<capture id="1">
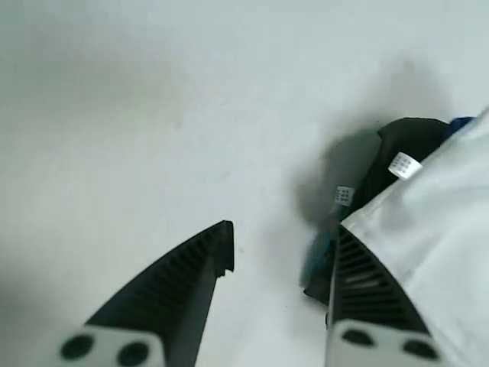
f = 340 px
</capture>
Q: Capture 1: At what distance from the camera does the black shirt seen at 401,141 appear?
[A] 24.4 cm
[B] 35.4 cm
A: [A] 24.4 cm
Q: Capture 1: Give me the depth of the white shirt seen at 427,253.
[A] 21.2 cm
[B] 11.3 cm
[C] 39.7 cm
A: [A] 21.2 cm
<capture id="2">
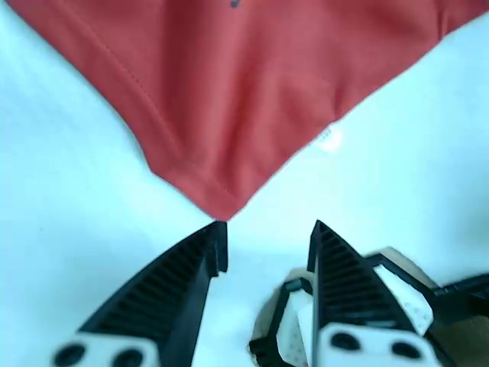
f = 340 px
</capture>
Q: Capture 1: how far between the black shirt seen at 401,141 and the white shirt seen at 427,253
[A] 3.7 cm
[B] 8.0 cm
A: [B] 8.0 cm
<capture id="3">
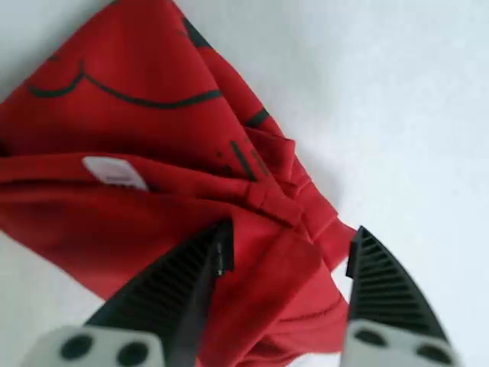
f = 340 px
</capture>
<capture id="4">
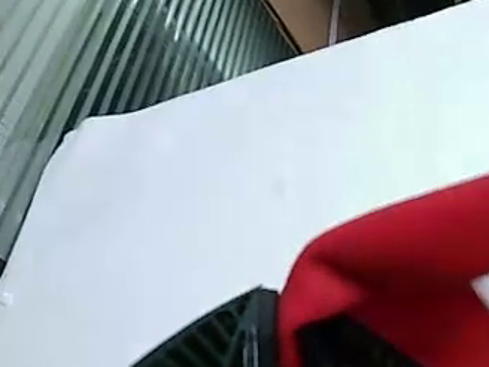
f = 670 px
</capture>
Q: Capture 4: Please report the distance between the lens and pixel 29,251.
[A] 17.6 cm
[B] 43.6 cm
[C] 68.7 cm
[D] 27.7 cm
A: [C] 68.7 cm
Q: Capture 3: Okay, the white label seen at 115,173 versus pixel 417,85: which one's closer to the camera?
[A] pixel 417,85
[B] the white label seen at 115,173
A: [B] the white label seen at 115,173
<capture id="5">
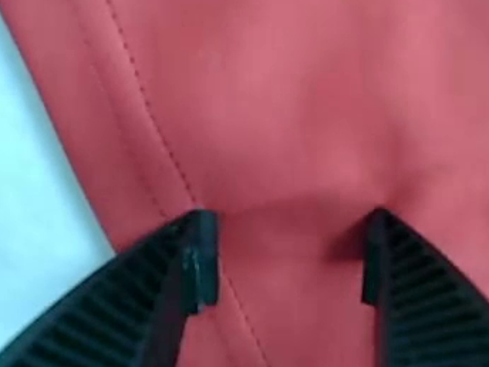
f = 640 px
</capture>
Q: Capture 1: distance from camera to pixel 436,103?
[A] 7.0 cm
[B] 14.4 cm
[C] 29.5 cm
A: [C] 29.5 cm
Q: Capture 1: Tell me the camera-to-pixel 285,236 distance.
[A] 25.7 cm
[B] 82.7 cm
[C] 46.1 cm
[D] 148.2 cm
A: [A] 25.7 cm
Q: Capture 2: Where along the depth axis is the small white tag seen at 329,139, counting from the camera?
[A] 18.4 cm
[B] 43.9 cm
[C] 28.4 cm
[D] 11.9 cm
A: [A] 18.4 cm
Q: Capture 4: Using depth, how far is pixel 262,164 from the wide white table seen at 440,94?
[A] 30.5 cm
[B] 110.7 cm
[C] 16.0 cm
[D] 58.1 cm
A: [C] 16.0 cm
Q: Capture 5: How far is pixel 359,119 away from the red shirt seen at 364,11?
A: 2.0 cm.
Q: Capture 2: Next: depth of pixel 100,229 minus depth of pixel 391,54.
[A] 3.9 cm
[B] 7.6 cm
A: [A] 3.9 cm
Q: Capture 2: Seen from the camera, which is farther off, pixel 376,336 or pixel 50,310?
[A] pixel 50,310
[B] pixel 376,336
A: [A] pixel 50,310
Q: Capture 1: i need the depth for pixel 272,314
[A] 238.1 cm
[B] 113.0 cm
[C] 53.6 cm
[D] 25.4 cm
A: [D] 25.4 cm
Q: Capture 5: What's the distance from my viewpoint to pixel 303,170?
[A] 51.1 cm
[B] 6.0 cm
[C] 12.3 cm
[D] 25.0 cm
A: [C] 12.3 cm
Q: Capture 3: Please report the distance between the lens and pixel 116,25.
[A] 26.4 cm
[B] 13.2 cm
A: [B] 13.2 cm
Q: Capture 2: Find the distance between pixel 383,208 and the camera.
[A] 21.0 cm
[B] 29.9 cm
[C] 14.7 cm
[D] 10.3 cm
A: [A] 21.0 cm
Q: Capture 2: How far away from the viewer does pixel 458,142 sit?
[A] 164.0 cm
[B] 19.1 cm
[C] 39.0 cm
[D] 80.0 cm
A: [B] 19.1 cm
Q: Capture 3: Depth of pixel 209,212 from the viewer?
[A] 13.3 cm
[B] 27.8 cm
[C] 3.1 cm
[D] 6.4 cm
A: [A] 13.3 cm
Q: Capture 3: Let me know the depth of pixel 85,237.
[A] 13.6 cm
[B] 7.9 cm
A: [A] 13.6 cm
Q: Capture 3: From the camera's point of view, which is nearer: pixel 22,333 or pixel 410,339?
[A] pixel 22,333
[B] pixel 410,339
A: [B] pixel 410,339
